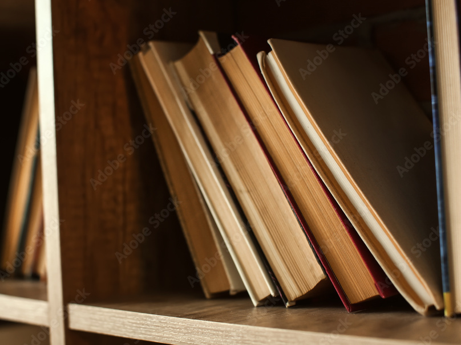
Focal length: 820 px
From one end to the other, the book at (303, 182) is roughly 209 mm.
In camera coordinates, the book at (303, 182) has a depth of 561 mm.
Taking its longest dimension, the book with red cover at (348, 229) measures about 201 mm.
